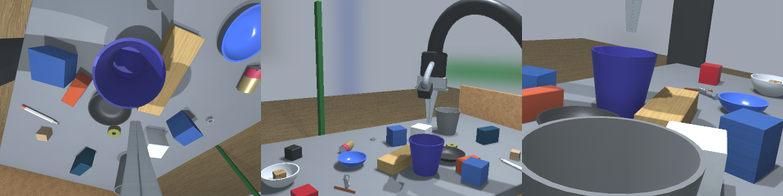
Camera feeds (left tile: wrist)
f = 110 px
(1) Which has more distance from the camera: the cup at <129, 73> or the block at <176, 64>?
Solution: That's the cup.
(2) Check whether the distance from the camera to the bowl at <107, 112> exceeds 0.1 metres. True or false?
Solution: True.
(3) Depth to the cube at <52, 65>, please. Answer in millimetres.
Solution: Depth: 157 millimetres.
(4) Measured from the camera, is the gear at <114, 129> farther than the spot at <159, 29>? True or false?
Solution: True.
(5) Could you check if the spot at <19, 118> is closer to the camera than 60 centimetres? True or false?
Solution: True.
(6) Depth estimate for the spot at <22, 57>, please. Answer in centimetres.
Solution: Roughly 19.4 centimetres from the viewpoint.
